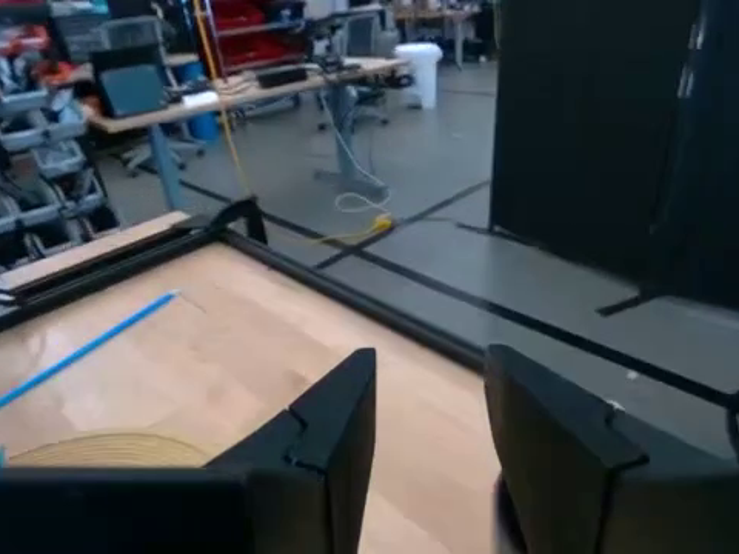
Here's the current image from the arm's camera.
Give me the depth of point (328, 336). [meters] Approximately 0.56m.
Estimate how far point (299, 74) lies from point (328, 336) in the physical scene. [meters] Approximately 2.35m.
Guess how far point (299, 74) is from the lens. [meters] Approximately 2.60m.
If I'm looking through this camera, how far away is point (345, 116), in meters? Approximately 3.03m.
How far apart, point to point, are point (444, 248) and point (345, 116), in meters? Approximately 1.14m.
